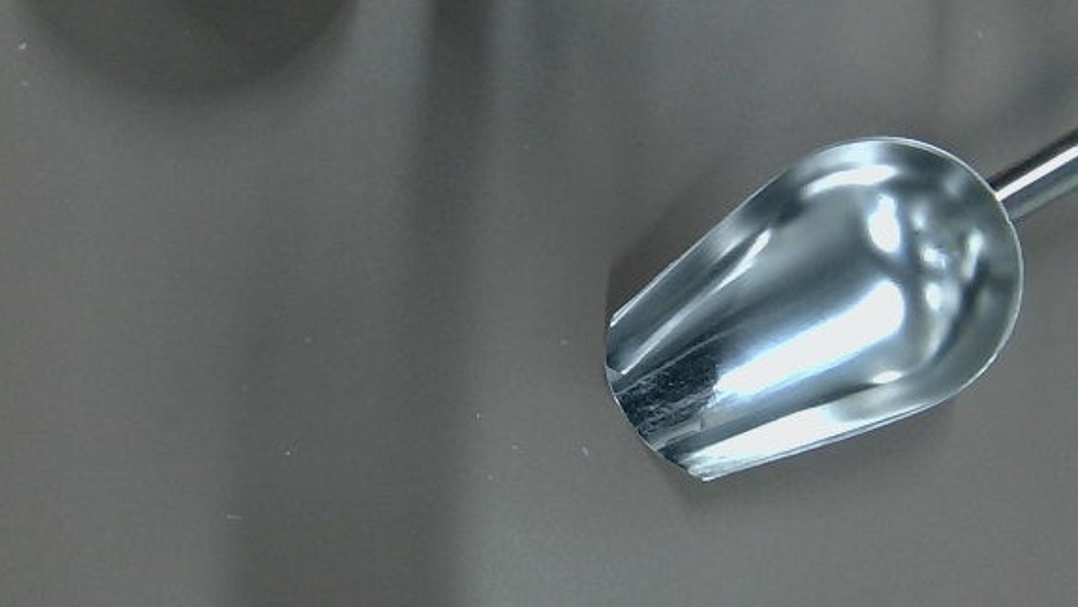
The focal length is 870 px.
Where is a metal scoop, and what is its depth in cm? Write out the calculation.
Pixel: (851, 295)
Edges: (850, 143), (942, 399)
Span in pixels = sqrt((942 - 850)^2 + (399 - 143)^2) = 272 px
Real span ≈ 9.4 cm
Depth = focal length * real span / span in pixels = 870 * 9.4 / 272 = 30.1 cm
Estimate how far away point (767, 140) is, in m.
0.338
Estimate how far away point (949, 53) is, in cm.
33.9
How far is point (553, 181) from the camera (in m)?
0.337
